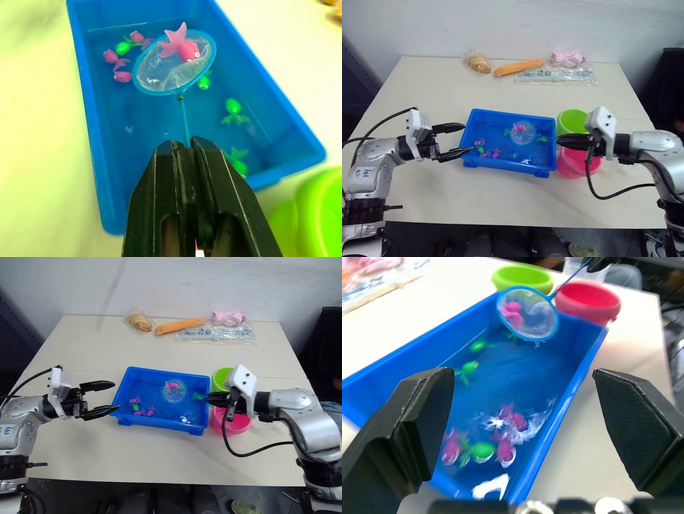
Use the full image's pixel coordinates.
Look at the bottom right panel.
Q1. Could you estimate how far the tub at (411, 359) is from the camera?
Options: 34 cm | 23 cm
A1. 23 cm

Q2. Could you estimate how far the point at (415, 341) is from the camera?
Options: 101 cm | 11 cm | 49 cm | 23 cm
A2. 23 cm

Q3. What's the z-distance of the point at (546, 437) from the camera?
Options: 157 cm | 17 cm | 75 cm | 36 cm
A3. 17 cm

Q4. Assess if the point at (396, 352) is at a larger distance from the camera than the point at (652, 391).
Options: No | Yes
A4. Yes

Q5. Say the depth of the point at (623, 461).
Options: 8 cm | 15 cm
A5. 8 cm

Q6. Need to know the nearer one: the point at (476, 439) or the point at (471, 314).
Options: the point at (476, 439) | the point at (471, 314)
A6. the point at (476, 439)

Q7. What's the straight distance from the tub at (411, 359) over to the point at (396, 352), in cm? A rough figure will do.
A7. 2 cm

